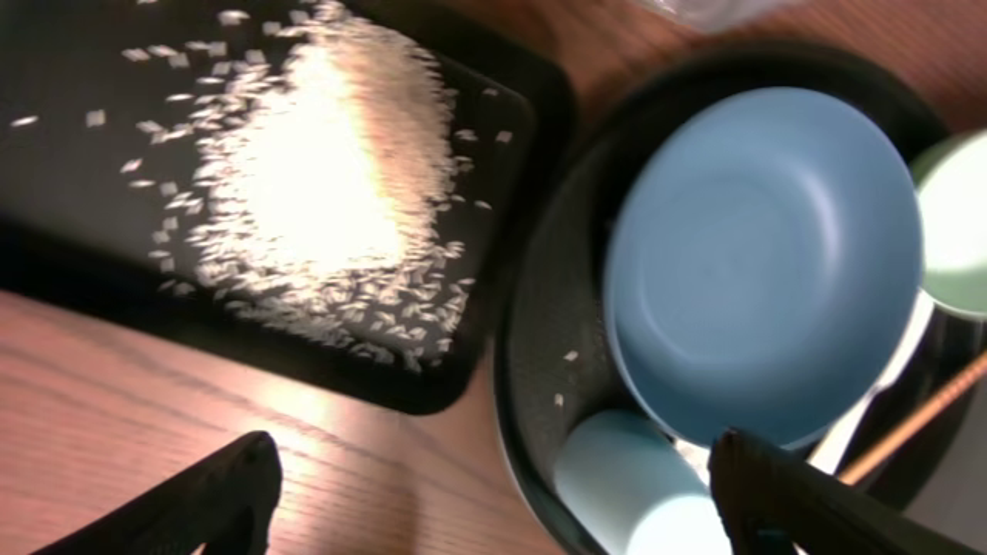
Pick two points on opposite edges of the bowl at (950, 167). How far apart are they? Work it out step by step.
True span ≈ 10.6 cm
Edges: (949, 139), (949, 312)
Apparent span = 312 - 139 = 173 px
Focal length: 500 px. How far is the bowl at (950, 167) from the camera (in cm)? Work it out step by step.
Distance = focal length × true span / apparent span = 500 × 10.6 / 173 = 30.6 cm
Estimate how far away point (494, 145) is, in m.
0.275
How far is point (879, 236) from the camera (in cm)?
31.0
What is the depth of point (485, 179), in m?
0.277
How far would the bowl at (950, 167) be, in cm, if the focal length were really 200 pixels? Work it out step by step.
Distance = focal length × true span / apparent span = 200 × 10.6 / 173 = 12.3 cm
